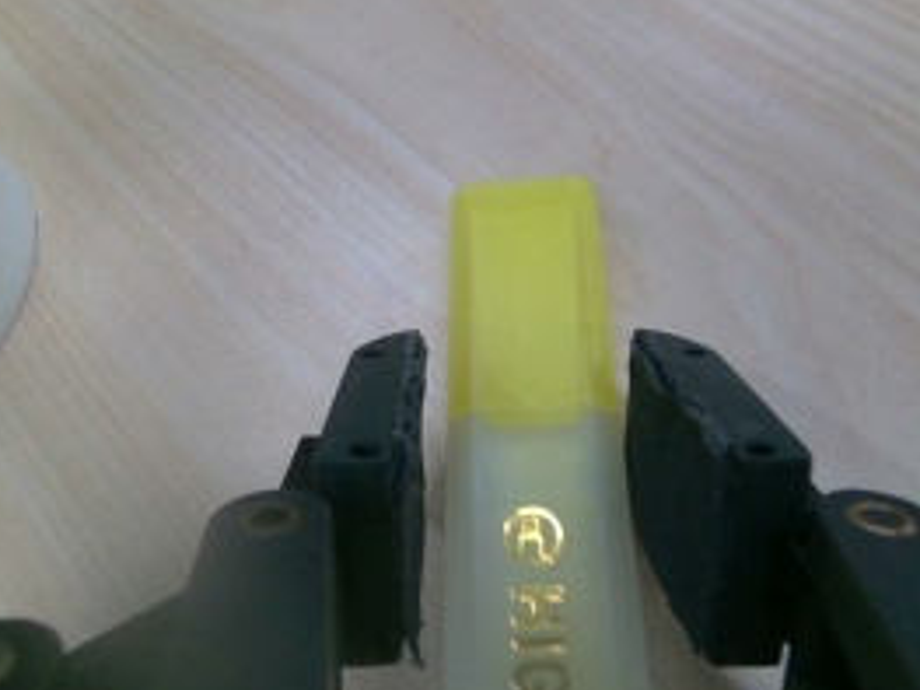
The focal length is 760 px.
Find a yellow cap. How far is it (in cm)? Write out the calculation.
Location: (529, 306)
Endpoints: (453, 302), (606, 302)
Size in the image = 606 - 453 = 153 px
Physical size ≈ 2.1 cm
Depth = focal length * physical size / size in the image = 760 * 2.1 / 153 = 10.4 cm
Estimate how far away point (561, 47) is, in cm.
15.1
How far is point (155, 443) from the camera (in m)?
0.123
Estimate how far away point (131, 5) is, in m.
0.173
